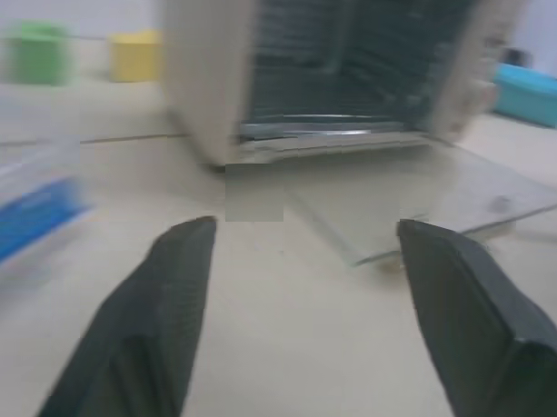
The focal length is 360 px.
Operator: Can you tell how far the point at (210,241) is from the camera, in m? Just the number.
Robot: 0.098
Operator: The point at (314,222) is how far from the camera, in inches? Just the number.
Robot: 11.0
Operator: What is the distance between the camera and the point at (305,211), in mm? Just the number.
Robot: 290
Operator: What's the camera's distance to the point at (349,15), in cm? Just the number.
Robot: 43.1
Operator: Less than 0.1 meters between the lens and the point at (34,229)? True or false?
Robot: False
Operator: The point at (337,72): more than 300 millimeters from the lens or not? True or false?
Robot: True
